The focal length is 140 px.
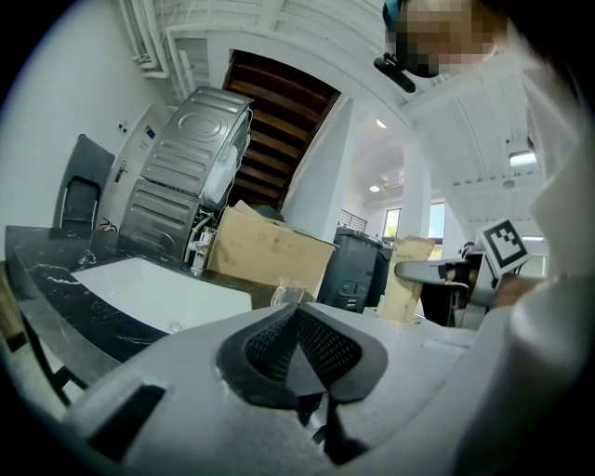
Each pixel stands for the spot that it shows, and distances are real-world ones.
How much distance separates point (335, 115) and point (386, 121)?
2.199 ft

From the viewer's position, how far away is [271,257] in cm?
59.8

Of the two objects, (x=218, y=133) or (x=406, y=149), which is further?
(x=406, y=149)

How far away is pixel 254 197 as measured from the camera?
2.57 meters

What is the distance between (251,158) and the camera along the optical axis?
186.3cm

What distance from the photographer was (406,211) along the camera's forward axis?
122.2cm

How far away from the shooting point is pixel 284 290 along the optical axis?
0.37 meters

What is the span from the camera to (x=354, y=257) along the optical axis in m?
1.15

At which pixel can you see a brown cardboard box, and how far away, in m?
(270, 254), 0.595 m

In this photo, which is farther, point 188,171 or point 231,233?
point 188,171

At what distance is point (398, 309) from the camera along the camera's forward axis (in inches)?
6.72

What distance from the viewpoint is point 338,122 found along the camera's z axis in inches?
51.79

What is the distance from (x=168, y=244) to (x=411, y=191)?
2093mm

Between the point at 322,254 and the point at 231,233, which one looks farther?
the point at 322,254

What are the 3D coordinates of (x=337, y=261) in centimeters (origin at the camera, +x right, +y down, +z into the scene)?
(32.9, 23.3, 113.6)

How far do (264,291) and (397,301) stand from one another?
0.46 m

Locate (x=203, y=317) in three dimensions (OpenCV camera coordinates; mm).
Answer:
(-203, 180, 242)

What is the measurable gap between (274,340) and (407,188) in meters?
1.78
